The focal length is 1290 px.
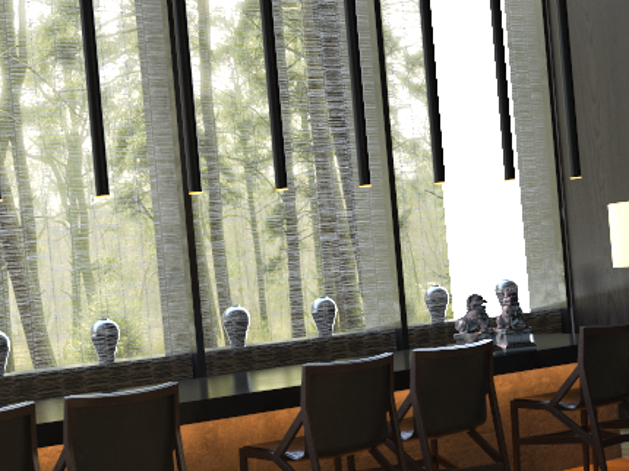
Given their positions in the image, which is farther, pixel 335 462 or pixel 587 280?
pixel 587 280

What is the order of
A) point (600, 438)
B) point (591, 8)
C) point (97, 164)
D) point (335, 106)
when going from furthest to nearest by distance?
point (591, 8) > point (335, 106) > point (600, 438) > point (97, 164)

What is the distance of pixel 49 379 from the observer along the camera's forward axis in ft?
21.6

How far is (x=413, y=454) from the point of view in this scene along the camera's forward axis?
20.9 feet

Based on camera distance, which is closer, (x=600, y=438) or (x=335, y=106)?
(x=600, y=438)

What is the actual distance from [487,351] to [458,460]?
1.09 meters

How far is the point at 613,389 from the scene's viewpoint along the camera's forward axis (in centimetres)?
621

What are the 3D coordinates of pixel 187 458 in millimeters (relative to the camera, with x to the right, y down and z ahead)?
(-552, 974, 5592)

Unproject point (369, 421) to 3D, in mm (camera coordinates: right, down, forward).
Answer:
(222, 762, 5277)

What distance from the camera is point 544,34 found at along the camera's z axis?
29.4 ft

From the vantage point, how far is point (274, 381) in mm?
5905

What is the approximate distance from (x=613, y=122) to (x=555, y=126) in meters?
0.48

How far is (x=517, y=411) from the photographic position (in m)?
6.36

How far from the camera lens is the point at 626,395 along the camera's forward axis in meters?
6.28

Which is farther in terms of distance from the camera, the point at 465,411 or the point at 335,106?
the point at 335,106

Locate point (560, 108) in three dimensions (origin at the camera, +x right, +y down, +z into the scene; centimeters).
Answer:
(166, -85, 894)

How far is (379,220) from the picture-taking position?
8107 mm

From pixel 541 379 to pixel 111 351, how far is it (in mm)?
2299

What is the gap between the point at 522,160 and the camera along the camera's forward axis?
9169mm

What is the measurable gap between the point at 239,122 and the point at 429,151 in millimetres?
15155

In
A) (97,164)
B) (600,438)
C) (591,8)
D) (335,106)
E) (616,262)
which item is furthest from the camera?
(591,8)

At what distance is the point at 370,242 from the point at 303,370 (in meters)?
2.98

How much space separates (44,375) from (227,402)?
1612mm
